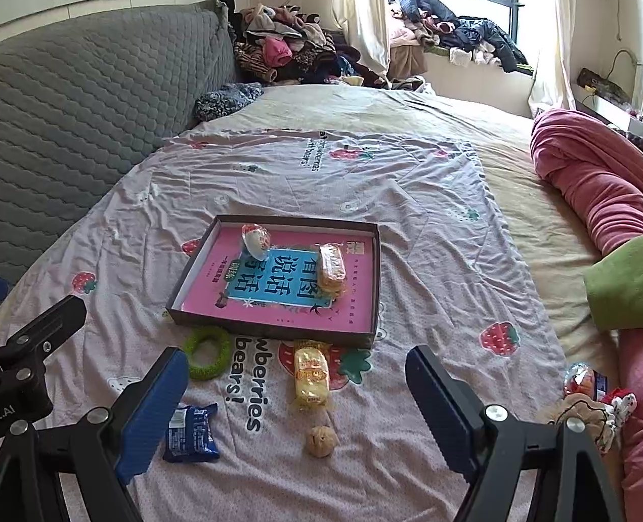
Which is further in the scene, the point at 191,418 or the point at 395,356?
the point at 395,356

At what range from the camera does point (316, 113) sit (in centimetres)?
113.1

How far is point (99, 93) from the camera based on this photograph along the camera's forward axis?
684 millimetres

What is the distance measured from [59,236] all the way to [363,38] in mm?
2358

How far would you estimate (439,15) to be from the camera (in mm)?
2047

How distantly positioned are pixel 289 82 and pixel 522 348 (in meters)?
1.77

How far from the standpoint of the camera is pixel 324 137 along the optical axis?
0.90 meters

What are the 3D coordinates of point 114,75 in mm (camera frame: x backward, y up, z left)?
(-725, 628, 676)

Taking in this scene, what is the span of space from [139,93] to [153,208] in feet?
1.90

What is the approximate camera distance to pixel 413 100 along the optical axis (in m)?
1.30

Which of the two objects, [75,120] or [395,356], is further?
[75,120]

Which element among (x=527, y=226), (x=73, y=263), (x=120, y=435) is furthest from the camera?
(x=527, y=226)

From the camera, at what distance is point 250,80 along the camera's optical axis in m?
1.58

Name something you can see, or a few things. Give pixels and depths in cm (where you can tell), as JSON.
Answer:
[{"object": "wrapped round snack", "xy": [255, 239], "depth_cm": 49.8}, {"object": "wrapped orange cake", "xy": [332, 268], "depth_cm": 47.4}, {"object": "yellow wrapped cake", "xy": [311, 375], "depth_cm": 35.0}, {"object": "dark shallow tray", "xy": [274, 322], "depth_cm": 43.6}, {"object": "green ring", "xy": [208, 353]}, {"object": "blue packet", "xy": [190, 432], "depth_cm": 29.2}]

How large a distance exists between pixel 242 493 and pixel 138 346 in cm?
26.7

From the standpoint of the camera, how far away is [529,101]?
2122 mm

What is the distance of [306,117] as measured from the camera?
1.09 meters

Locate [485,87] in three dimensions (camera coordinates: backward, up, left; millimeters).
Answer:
(-2215, 1564, -1521)
